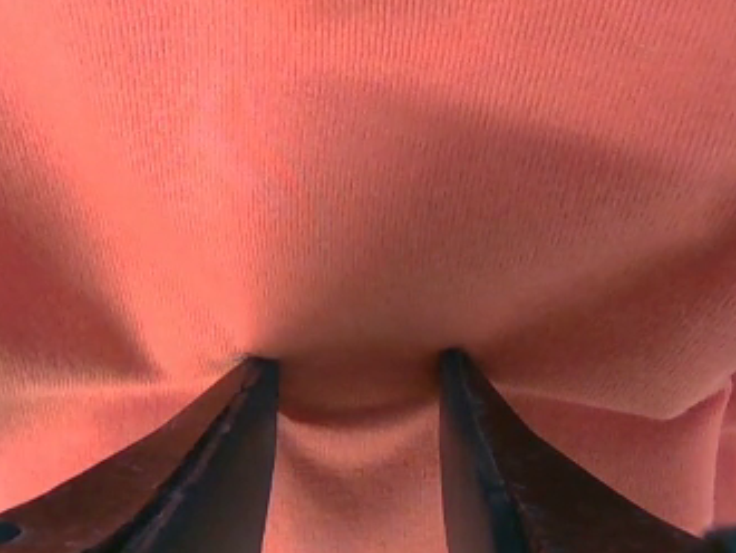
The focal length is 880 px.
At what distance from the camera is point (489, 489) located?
0.292 ft

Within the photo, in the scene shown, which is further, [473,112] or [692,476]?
[692,476]

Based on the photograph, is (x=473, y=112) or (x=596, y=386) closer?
(x=473, y=112)

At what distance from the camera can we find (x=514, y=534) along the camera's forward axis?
77mm

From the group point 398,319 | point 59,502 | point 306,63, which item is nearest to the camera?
point 59,502

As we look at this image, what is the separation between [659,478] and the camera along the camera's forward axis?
14.1 cm

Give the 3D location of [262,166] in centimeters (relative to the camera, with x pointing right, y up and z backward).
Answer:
(-1.4, 1.5, -11.6)

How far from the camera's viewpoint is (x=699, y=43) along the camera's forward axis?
0.100m

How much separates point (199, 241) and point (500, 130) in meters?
0.046

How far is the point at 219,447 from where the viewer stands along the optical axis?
0.106 m

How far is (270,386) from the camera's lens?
13.9cm

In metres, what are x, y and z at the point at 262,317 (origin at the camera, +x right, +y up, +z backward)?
(-0.016, -0.006, -0.133)

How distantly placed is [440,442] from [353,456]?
0.016 metres

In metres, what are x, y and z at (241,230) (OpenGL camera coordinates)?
(-0.018, 0.006, -0.123)

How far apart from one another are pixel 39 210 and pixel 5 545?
0.215ft

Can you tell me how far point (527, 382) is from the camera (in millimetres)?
137

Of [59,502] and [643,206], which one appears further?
[643,206]

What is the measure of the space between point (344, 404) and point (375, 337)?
16mm

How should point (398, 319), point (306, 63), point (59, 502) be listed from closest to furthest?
point (59, 502), point (306, 63), point (398, 319)

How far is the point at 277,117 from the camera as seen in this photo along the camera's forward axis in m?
0.112

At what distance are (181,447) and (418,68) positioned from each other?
53 millimetres

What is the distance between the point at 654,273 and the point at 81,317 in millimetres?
86

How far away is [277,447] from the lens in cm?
15.0
